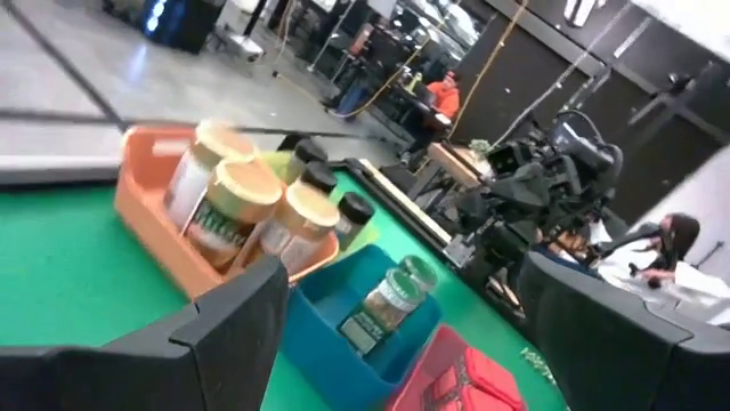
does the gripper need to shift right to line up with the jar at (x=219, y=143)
No
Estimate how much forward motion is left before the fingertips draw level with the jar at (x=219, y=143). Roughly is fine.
10 inches along the approach axis.
